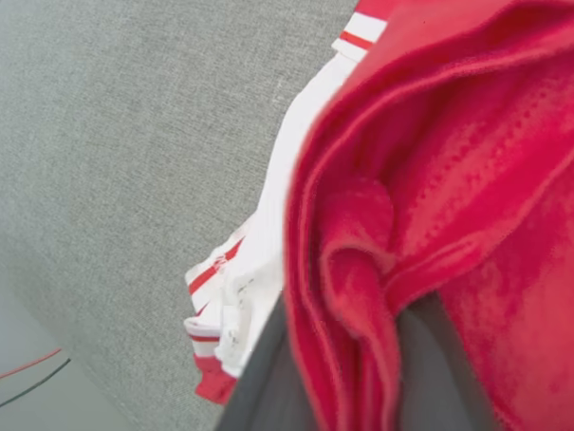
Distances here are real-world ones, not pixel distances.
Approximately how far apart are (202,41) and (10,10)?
23.1 centimetres

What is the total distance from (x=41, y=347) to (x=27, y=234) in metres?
0.606

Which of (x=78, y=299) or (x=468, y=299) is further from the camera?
(x=78, y=299)

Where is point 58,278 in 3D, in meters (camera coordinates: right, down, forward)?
(-0.113, 0.031, 0.248)

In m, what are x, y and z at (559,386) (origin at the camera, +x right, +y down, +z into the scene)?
(0.061, 0.039, 0.102)

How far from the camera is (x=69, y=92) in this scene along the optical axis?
27.8cm

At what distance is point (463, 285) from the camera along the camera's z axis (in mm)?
116

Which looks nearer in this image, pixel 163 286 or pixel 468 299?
pixel 468 299

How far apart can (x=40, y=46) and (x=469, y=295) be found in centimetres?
31.7

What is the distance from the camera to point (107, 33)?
0.272 m

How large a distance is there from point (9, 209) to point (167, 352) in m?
0.159

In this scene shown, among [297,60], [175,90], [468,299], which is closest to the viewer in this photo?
[468,299]

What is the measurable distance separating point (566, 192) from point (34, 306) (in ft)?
0.834

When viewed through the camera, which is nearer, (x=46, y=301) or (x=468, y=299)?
(x=468, y=299)

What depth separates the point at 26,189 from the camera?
0.920ft

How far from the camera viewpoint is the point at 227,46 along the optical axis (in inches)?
8.40

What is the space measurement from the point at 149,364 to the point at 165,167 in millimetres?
82

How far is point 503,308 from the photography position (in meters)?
0.110

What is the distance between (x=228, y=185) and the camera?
193 millimetres

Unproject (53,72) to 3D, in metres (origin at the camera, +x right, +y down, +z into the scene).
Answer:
(-0.143, -0.088, 0.295)

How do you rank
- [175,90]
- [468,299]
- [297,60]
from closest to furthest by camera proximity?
1. [468,299]
2. [297,60]
3. [175,90]

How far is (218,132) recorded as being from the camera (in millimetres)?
203

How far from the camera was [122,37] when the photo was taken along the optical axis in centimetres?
26.2
